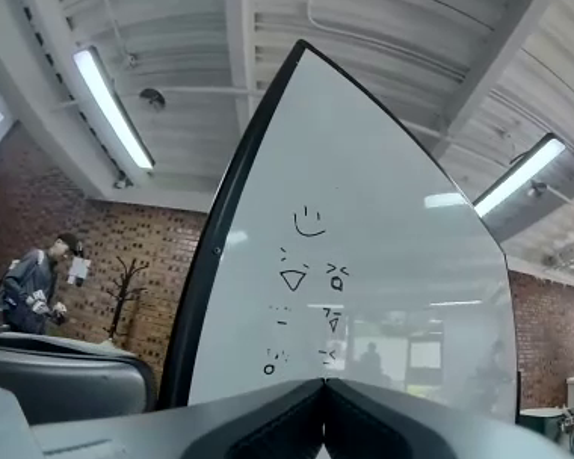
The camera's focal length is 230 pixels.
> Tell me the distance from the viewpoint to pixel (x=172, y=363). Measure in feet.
0.5 feet
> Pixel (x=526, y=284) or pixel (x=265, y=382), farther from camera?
pixel (x=526, y=284)
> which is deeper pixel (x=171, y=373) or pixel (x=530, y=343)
pixel (x=530, y=343)
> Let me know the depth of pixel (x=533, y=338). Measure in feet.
4.6 feet
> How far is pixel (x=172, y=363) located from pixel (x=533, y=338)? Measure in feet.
10.6 feet
